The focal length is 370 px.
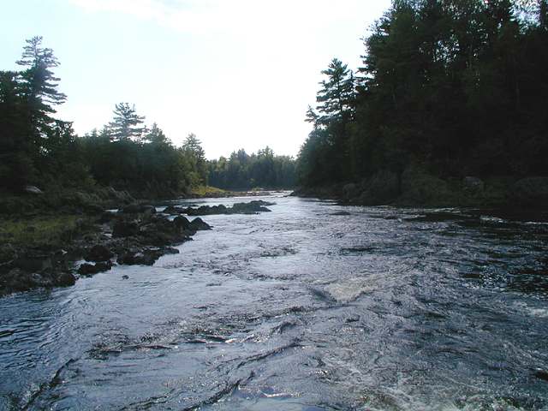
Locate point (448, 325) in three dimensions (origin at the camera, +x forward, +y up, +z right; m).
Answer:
(7.55, -2.47, 3.58)

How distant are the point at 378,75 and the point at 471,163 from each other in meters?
21.0

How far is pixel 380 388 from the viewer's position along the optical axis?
17.6ft

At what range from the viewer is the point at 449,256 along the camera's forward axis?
13773 mm

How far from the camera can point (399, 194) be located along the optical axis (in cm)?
4225

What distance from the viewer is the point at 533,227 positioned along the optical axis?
19.0m

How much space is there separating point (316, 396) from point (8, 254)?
13.8 m

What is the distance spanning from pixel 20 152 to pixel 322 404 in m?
45.5

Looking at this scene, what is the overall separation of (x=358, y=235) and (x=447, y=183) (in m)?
21.4

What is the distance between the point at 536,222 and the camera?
2052cm

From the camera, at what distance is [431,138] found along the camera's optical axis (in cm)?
4309

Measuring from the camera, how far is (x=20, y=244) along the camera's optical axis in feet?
51.4

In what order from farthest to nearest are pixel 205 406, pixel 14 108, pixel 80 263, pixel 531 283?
pixel 14 108
pixel 80 263
pixel 531 283
pixel 205 406

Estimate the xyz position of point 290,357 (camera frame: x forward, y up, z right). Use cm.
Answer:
(654, -270, 30)

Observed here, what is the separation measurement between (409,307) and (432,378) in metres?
3.23

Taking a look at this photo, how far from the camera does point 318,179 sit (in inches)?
2963

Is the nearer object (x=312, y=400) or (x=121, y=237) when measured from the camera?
(x=312, y=400)

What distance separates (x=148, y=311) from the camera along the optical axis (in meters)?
9.27

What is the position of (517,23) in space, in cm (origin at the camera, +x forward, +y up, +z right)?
(3978, 1969, 2636)

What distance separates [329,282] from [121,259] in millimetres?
8851

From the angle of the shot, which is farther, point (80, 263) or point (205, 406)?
point (80, 263)

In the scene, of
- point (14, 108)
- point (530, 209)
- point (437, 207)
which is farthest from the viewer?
point (14, 108)

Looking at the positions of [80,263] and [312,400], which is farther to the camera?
[80,263]
